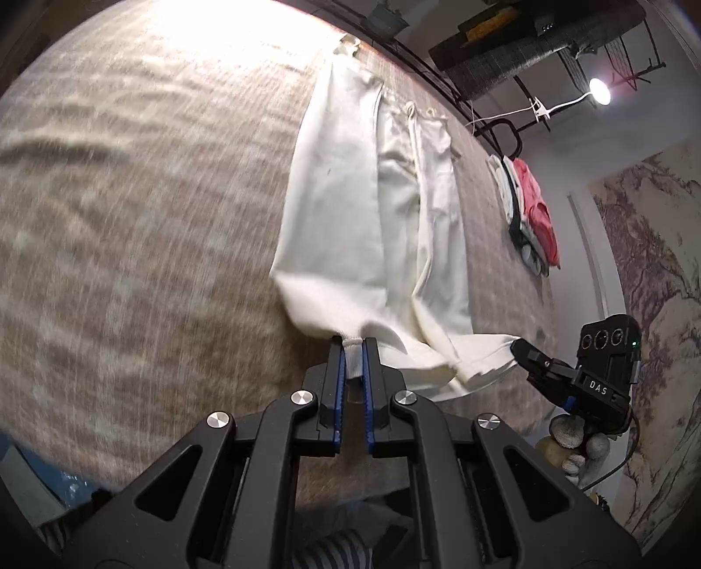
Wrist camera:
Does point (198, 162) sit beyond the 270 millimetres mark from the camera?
Nope
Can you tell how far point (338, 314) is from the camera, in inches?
5.9 inches
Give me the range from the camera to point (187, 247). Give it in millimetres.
130 millimetres
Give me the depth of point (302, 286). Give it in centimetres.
15.0 centimetres
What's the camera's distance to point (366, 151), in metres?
0.228 metres
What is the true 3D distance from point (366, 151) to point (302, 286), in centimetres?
14.9 centimetres
